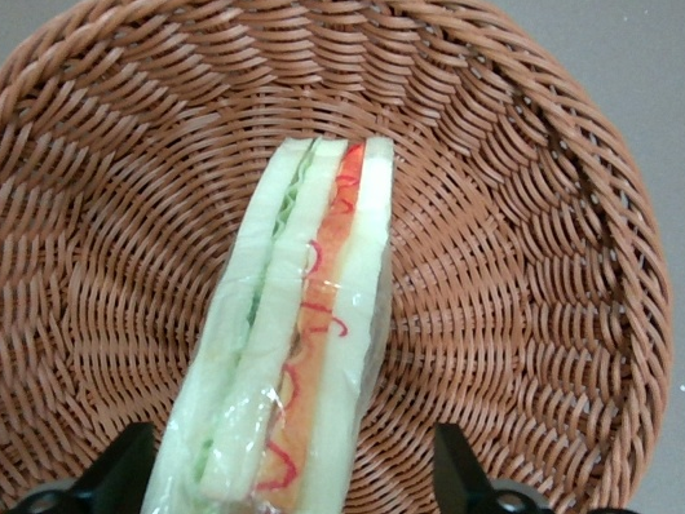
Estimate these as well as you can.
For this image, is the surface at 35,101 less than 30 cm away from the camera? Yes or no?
Yes

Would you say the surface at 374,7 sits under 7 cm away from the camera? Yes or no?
No

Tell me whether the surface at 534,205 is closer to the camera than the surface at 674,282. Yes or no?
Yes

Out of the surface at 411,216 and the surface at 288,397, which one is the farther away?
The surface at 411,216

